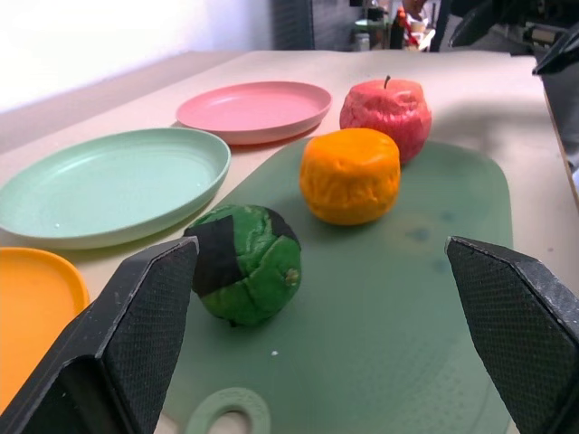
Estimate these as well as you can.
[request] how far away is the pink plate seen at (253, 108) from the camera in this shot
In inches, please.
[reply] 18.9
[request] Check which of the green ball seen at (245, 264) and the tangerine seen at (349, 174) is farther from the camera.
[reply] tangerine
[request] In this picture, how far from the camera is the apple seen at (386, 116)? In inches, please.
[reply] 10.9
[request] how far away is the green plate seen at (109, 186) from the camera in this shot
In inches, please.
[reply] 12.8
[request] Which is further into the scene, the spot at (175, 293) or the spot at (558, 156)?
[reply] spot at (558, 156)
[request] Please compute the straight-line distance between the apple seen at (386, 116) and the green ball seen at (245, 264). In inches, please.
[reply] 7.2
